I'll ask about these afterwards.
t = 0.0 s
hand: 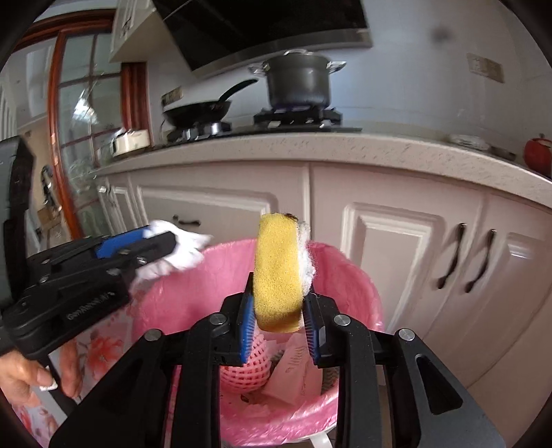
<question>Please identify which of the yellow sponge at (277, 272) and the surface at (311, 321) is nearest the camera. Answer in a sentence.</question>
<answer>Of the yellow sponge at (277, 272) and the surface at (311, 321), the shallower in depth is the surface at (311, 321).</answer>
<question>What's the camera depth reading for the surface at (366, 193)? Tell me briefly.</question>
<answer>The surface at (366, 193) appears at a camera distance of 12.0in.</answer>
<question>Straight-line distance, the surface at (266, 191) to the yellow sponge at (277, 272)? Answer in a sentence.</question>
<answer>The segment joining the surface at (266, 191) and the yellow sponge at (277, 272) has a length of 12.1in.</answer>
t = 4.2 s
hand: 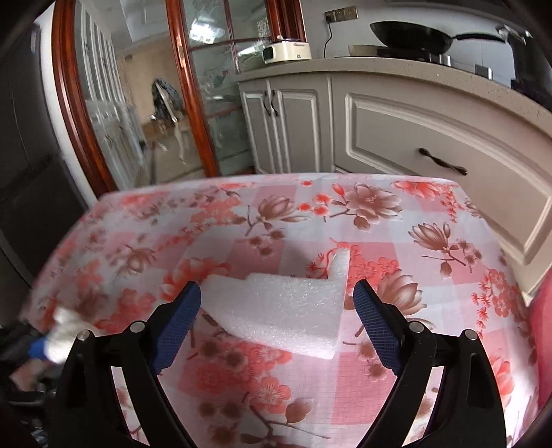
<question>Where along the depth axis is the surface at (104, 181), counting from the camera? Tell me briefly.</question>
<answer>The surface at (104, 181) sits 38.6in from the camera.</answer>
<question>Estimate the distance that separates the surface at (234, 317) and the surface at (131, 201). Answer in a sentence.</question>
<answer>The actual distance between the surface at (234, 317) and the surface at (131, 201) is close to 14.7in.</answer>
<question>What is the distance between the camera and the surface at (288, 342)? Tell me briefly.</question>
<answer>The surface at (288, 342) is at a depth of 5.0in.</answer>
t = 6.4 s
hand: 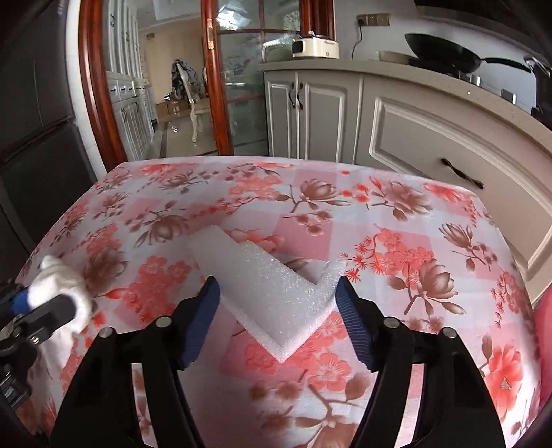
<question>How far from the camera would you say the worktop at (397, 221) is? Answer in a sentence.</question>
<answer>Looking through the camera, the worktop at (397, 221) is about 8.5in away.</answer>
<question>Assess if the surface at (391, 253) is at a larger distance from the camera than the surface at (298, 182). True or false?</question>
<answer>False.</answer>
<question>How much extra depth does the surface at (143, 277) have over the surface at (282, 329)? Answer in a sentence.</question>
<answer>The distance from the camera to the surface at (143, 277) exceeds that to the surface at (282, 329) by 2.9in.</answer>
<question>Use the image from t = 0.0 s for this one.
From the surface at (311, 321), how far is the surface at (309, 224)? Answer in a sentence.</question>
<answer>distance from the surface at (311, 321) to the surface at (309, 224) is roughly 12.2in</answer>
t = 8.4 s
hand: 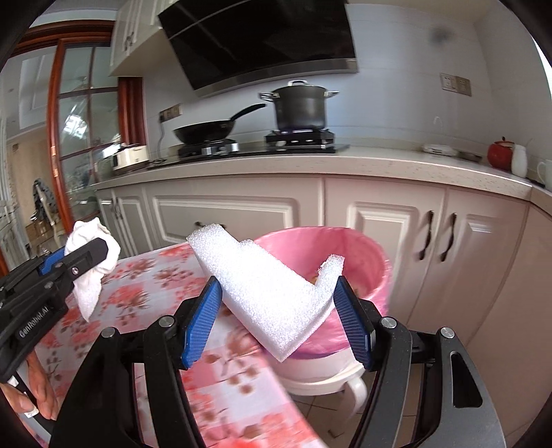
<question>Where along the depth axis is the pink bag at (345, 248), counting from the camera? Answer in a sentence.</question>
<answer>The range from the camera to the pink bag at (345, 248) is 15.4in.</answer>
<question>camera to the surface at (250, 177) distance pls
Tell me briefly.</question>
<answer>The surface at (250, 177) sits 21.4in from the camera.</answer>
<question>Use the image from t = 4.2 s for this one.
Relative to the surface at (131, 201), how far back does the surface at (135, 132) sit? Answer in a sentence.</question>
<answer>The depth offset of the surface at (135, 132) relative to the surface at (131, 201) is 92.3in.</answer>
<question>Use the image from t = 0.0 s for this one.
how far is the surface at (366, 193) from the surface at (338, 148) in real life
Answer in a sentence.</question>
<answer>A straight line from the surface at (338, 148) to the surface at (366, 193) would be 3.4in long.</answer>
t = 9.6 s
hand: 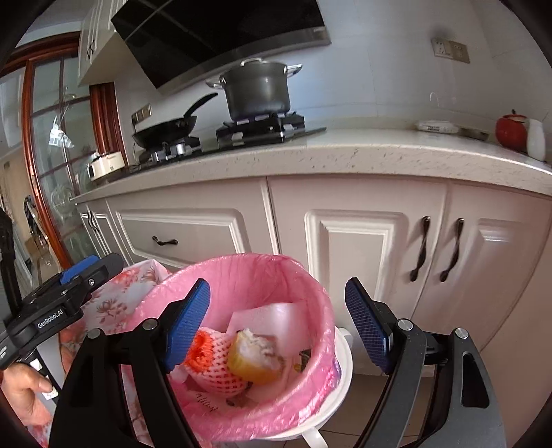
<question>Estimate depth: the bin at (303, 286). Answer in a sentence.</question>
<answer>The distance between the camera and the bin at (303, 286) comes out to 9.6in.</answer>
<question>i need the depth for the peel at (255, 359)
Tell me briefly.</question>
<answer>The peel at (255, 359) sits 7.6in from the camera.</answer>
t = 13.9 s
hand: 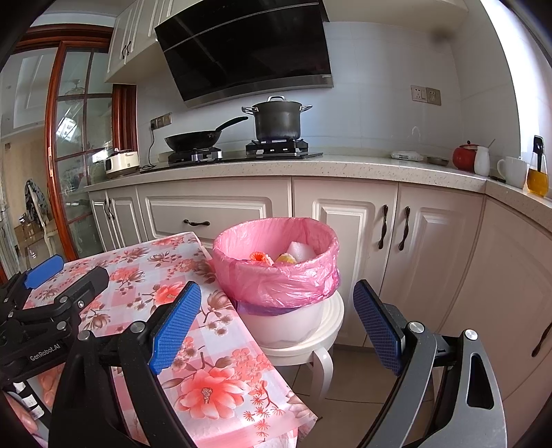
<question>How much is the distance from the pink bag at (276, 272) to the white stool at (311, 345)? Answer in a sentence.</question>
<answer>Going straight from the pink bag at (276, 272) to the white stool at (311, 345) covers 9.1in.</answer>
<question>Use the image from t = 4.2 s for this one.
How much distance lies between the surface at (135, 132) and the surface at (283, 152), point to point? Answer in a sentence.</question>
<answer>The distance of the surface at (135, 132) from the surface at (283, 152) is about 125.9in.</answer>
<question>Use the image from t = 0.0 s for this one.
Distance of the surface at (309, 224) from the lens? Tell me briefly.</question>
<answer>The camera depth at the surface at (309, 224) is 15.1in.</answer>
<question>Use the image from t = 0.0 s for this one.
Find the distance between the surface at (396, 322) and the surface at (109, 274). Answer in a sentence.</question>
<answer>The distance separating the surface at (396, 322) and the surface at (109, 274) is roughly 19.2in.</answer>
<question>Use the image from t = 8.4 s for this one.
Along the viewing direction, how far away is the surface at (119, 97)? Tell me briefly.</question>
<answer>The surface at (119, 97) sits 45.3in from the camera.</answer>
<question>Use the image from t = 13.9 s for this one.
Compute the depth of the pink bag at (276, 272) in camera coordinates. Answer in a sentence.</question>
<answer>The z-distance from the camera to the pink bag at (276, 272) is 11.8in.</answer>
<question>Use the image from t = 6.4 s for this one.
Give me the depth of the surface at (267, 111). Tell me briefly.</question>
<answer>The camera depth at the surface at (267, 111) is 45.8in.</answer>
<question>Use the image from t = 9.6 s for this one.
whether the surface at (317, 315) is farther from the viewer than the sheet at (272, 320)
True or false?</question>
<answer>False.</answer>
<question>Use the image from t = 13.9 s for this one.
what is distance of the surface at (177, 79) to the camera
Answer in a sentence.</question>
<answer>Looking through the camera, the surface at (177, 79) is about 37.4in away.</answer>
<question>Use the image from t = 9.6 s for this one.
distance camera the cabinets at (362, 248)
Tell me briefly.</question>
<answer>The cabinets at (362, 248) appear at a camera distance of 13.5in.</answer>
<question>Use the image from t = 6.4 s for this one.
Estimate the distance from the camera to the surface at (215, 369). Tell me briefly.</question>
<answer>The camera depth at the surface at (215, 369) is 4.5in.</answer>
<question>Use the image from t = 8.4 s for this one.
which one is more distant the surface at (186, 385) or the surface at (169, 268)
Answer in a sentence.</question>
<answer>Looking at the surface at (186, 385) and the surface at (169, 268), the one further back is the surface at (169, 268).</answer>
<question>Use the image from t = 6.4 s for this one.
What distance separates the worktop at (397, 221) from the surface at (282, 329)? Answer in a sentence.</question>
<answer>Between the worktop at (397, 221) and the surface at (282, 329), the distance is 7.4in.</answer>
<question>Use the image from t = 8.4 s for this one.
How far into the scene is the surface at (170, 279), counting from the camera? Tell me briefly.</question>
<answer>The surface at (170, 279) is at a depth of 15.7in.</answer>
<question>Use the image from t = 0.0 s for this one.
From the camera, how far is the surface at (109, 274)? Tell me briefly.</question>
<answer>The camera depth at the surface at (109, 274) is 3.6in.</answer>
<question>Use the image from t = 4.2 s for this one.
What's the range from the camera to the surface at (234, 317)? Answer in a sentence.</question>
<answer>Relative to the camera, the surface at (234, 317) sits at a depth of 5.5in.</answer>
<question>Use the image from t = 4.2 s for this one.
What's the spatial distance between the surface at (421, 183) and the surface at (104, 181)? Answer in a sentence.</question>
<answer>The vector from the surface at (421, 183) to the surface at (104, 181) has a length of 59.1in.</answer>
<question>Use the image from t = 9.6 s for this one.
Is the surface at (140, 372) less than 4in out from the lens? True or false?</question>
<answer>True.</answer>
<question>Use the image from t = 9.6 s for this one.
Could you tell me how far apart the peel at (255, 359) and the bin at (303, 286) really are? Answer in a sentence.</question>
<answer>From the peel at (255, 359) to the bin at (303, 286) it is 4.0in.</answer>
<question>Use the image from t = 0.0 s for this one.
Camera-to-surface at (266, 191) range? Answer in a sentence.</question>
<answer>The surface at (266, 191) has a depth from the camera of 15.6in.</answer>
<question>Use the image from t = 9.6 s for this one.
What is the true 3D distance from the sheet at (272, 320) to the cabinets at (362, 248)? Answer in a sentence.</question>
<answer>Between the sheet at (272, 320) and the cabinets at (362, 248), the distance is 7.8in.</answer>
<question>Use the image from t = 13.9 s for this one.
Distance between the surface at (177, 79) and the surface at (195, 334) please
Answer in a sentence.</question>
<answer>Measured in 3D, the distance from the surface at (177, 79) to the surface at (195, 334) is 53.0in.</answer>
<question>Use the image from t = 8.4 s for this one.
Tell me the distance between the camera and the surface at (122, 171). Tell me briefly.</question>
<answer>The surface at (122, 171) is at a depth of 44.9in.</answer>
